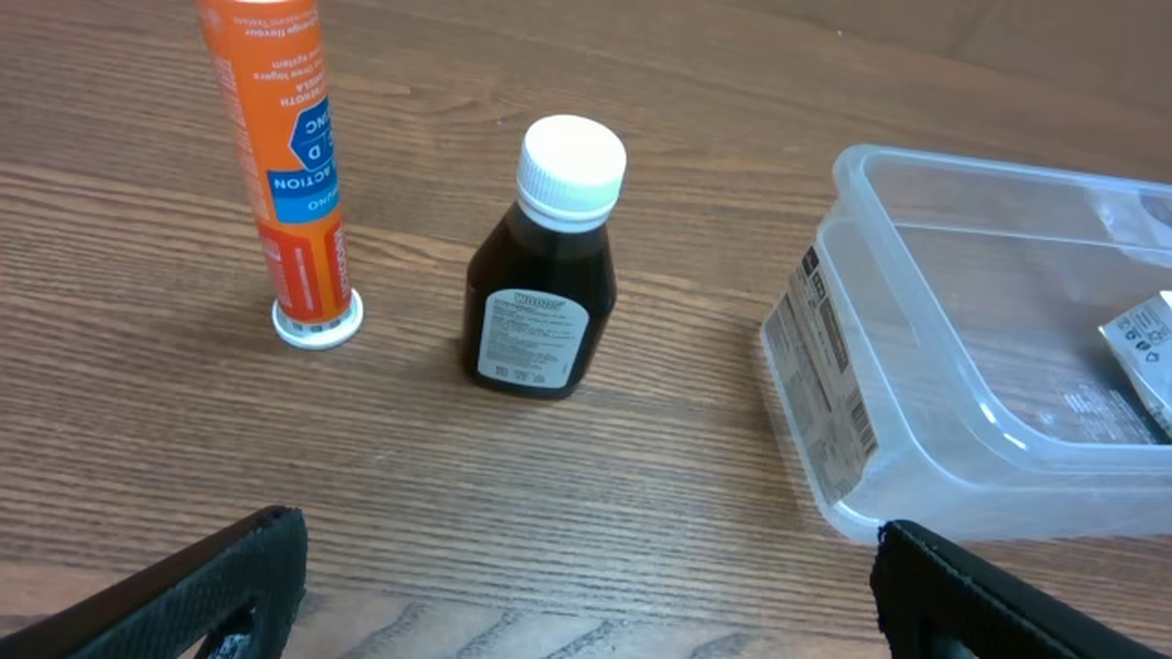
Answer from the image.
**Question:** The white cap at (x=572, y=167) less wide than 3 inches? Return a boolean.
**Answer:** True

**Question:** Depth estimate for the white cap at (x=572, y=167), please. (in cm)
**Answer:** Estimated at 15.9 centimeters.

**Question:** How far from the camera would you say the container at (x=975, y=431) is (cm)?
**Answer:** 15.6 centimeters, roughly.

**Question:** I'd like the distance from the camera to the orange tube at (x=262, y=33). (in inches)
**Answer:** It's 5.5 inches away.

